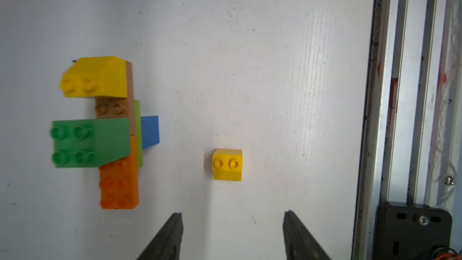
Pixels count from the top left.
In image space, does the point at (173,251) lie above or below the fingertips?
below
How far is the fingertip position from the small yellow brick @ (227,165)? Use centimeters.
8.8 cm
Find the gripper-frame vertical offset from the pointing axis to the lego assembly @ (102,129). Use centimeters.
up by 2.4 cm
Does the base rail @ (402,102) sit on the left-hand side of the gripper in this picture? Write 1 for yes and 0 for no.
0
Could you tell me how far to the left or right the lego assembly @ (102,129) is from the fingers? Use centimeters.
left by 9.4 cm
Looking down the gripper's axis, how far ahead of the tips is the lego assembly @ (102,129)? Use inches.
2.0 in
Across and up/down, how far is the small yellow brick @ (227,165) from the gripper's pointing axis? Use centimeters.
left by 0.3 cm and down by 3.4 cm
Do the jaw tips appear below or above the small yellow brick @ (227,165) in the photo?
below
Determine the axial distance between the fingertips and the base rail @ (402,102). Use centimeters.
12.1 cm
